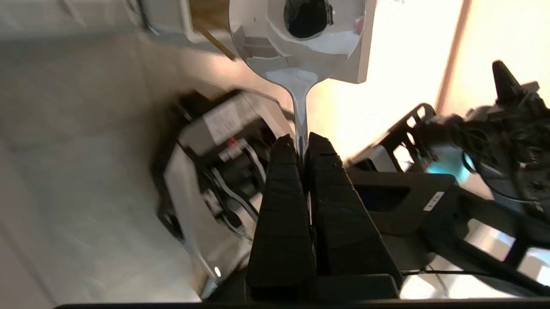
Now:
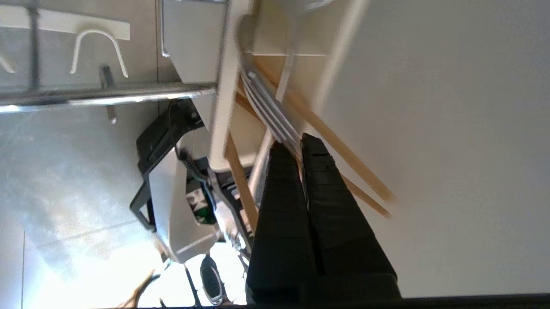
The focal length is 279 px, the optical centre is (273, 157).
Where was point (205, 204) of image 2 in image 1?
[220, 207]
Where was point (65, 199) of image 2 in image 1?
[100, 241]
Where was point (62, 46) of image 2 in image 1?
[81, 96]
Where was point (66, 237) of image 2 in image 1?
[107, 283]
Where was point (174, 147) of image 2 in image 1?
[178, 144]
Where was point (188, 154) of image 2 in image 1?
[191, 149]
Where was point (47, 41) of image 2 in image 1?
[70, 94]
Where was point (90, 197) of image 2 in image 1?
[121, 235]
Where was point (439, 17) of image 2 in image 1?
out of view
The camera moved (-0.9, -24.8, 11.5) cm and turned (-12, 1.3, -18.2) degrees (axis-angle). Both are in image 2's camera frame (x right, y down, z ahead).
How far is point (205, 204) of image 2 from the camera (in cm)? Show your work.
Match in image 1: (220, 207)
Lens distortion: small
With the camera's turn undone = (220, 207) rotated by (12, -1.3, 18.2) degrees = (210, 129)
Disparity in y = 129 - 204 = -75 px
Pixels from centre = 129 - 157 = -28 px
Depth = (focal length · move down - pixels from centre · move ahead) / disparity = (279 · (-24.8) - (-28) · 11.5) / (-75) = (-6919.2 - (-322)) / (-75) = -6597.2 / (-75) = 88.0 cm
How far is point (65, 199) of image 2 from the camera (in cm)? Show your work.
Match in image 1: (100, 241)
Lens distortion: small
With the camera's turn undone = (100, 241) rotated by (12, -1.3, 18.2) degrees = (86, 124)
Disparity in y = 124 - 199 = -75 px
Pixels from centre = 124 - 157 = -33 px
Depth = (focal length · move down - pixels from centre · move ahead) / disparity = (279 · (-24.8) - (-33) · 11.5) / (-75) = (-6919.2 - (-379.5)) / (-75) = -6539.7 / (-75) = 87.2 cm
